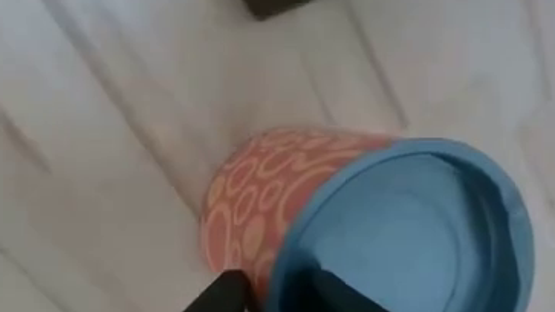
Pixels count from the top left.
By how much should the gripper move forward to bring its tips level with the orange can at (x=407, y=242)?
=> 0.6 cm
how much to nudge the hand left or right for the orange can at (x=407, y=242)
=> right 3.0 cm
